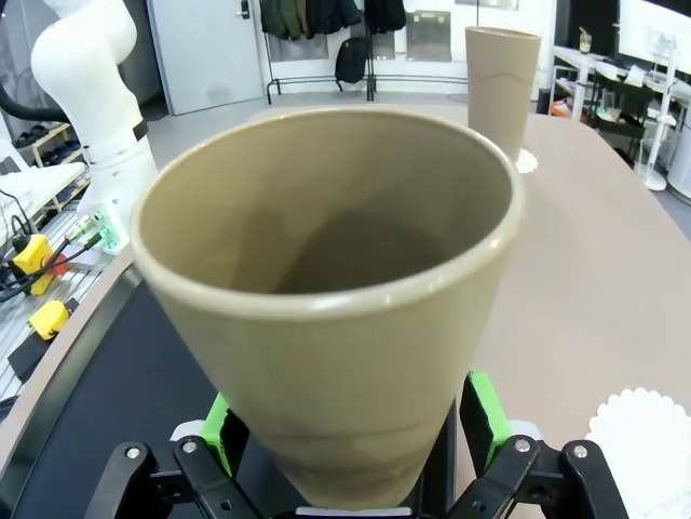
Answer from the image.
What's the camera depth reading for the spot at (579, 437)? [mm] 181 mm.
Please tell me the depth of the spot at (329, 406) as seen from the camera. [mm] 65 mm.
the spot at (110, 489) or the spot at (543, 370) nearer to camera The spot at (110, 489).
